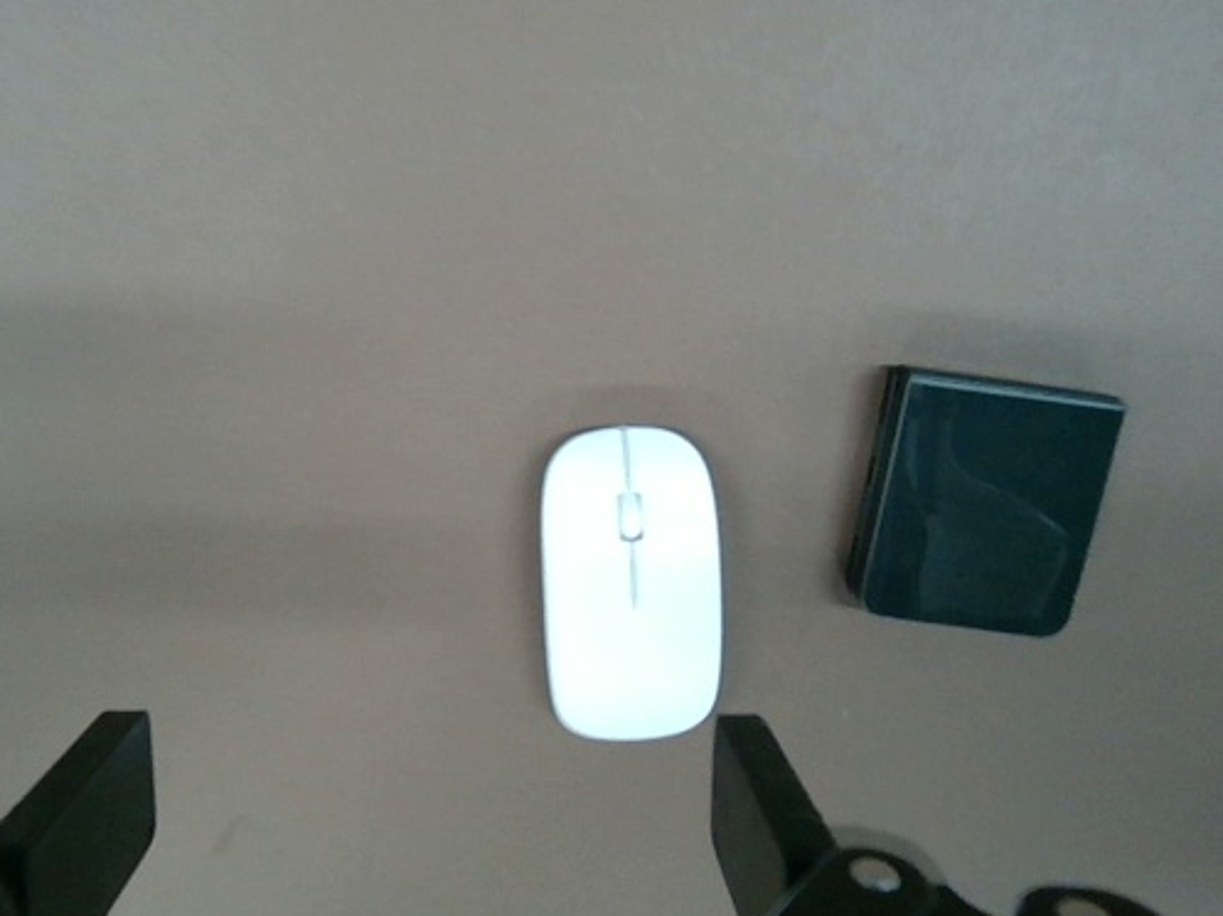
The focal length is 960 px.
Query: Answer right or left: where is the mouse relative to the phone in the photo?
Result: Left.
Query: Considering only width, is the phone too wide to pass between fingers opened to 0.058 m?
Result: Yes.
